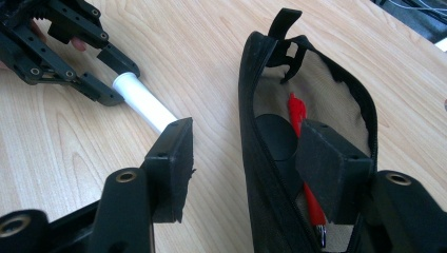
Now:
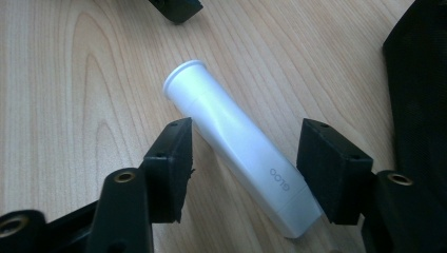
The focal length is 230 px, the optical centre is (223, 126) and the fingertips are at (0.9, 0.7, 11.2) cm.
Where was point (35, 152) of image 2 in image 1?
[35, 179]
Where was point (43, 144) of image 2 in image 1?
[39, 173]
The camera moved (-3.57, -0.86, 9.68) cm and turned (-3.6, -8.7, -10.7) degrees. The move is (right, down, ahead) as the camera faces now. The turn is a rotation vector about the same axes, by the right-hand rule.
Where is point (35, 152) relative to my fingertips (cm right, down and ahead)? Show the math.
Match in image 1: (35, 179)
Lens distortion: small
With the camera's turn undone = (35, 179) rotated by (3.6, 8.7, 10.7) degrees = (84, 131)
Parallax in x = 84 - 35 = 49 px
Pixels from centre = 84 - 223 = -139 px
Depth = (focal length · move right - pixels from centre · move ahead) / parallax = (230 · (-3.57) - (-139) · 9.68) / 49 = (-821.1 - (-1345.52)) / 49 = 524.42 / 49 = 10.7 cm
Right of the camera = (x - centre x) · depth / focal length = (35 - 223) · 10.7 / 230 = -8.7 cm
Down from the camera = (y - centre y) · depth / focal length = (152 - 126) · 10.7 / 230 = 1.2 cm
From the fingertips = (right, down, depth) - fingertips = (-8.7, 1.2, 10.7) - (0.9, 0.7, 11.2) = (-9.6, 0.5, -0.5) cm
Would closing now pinch that exact spot? no
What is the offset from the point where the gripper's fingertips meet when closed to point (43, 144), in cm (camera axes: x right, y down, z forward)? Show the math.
Match in image 1: (39, 173)
Lens distortion: small
With the camera's turn undone = (39, 173) rotated by (3.6, 8.7, 10.7) degrees = (88, 126)
Parallax in x = 88 - 43 = 45 px
Pixels from centre = 88 - 223 = -135 px
Depth = (focal length · move right - pixels from centre · move ahead) / parallax = (230 · (-3.57) - (-135) · 9.68) / 45 = (-821.1 - (-1306.8)) / 45 = 485.7 / 45 = 10.8 cm
Right of the camera = (x - centre x) · depth / focal length = (43 - 223) · 10.8 / 230 = -8.5 cm
Down from the camera = (y - centre y) · depth / focal length = (144 - 126) · 10.8 / 230 = 0.8 cm
From the fingertips = (right, down, depth) - fingertips = (-8.5, 0.8, 10.8) - (0.9, 0.7, 11.2) = (-9.4, 0.1, -0.4) cm
Would closing now pinch that exact spot? no
